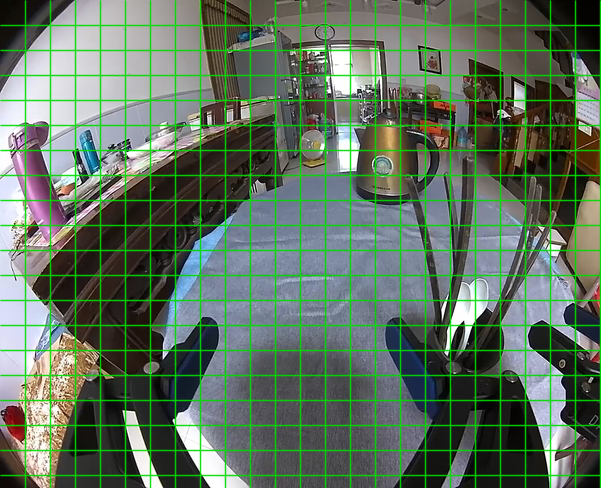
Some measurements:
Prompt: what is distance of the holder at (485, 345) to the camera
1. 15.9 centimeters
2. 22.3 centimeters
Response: 1.

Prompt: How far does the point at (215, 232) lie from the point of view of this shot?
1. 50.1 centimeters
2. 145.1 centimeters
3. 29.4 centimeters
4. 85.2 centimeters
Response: 1.

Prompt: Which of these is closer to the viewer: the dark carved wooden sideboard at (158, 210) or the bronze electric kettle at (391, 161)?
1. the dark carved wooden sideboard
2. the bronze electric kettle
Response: 1.

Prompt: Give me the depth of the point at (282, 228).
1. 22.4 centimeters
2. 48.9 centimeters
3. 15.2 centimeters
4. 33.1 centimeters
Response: 2.

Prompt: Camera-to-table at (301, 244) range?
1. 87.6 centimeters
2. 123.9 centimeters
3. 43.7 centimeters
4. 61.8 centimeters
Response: 3.

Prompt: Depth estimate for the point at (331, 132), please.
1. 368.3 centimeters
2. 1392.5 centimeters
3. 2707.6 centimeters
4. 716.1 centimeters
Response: 1.

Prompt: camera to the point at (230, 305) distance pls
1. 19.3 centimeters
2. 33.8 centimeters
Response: 2.

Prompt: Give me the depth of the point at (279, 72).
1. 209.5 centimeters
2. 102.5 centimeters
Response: 1.

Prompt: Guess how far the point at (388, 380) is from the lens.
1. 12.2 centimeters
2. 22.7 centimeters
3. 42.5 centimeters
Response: 2.

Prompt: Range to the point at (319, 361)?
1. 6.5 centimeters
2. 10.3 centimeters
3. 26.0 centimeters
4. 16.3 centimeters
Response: 3.

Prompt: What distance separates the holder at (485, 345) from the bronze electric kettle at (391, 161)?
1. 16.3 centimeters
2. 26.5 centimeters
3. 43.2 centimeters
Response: 3.

